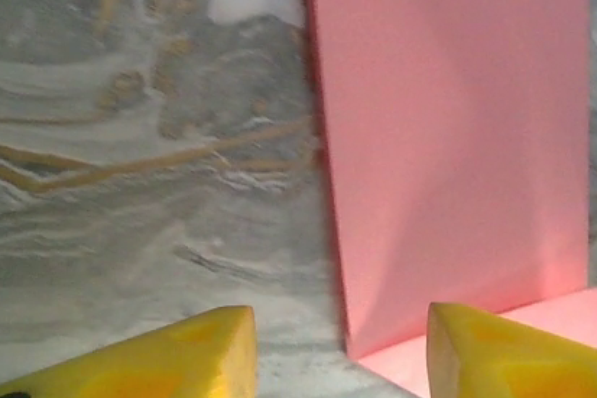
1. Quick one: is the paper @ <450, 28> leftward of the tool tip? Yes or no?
No
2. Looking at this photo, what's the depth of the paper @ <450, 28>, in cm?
Its depth is about 14.6 cm.
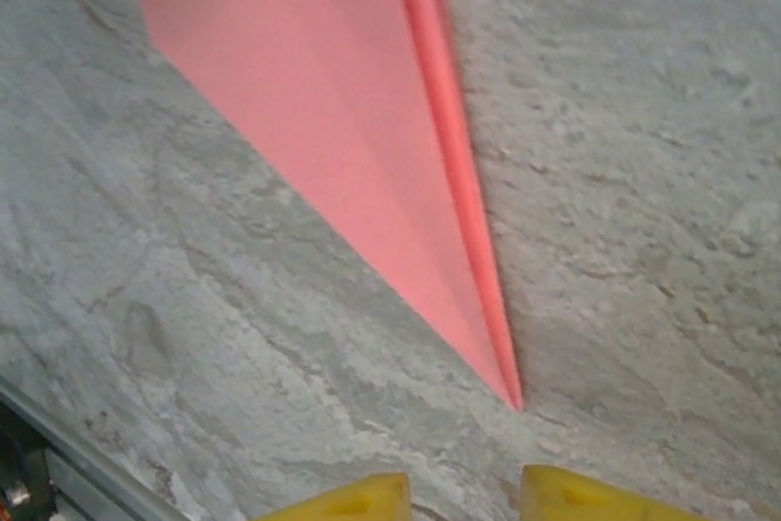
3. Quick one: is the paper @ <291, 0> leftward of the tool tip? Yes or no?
Yes
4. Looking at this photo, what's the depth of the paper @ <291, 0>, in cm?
Its depth is about 13.6 cm.
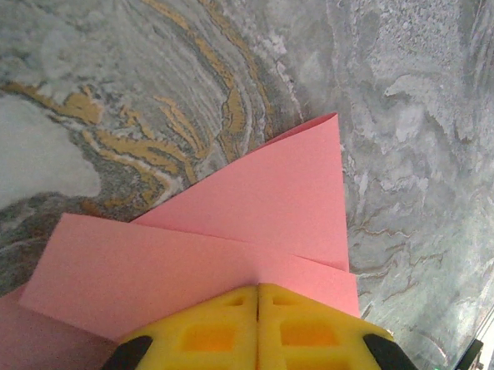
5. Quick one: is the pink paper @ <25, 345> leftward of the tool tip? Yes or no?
Yes
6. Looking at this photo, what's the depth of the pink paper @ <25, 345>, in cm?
Its depth is about 5.4 cm.
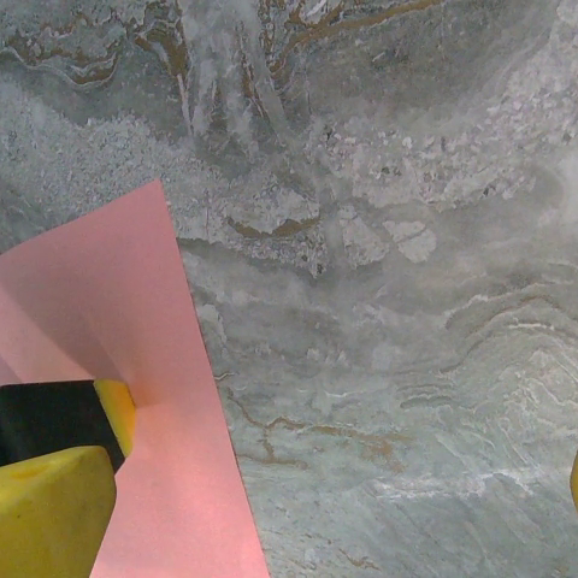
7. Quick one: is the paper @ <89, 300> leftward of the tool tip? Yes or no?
Yes
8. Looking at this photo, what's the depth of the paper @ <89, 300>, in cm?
Its depth is about 22.8 cm.
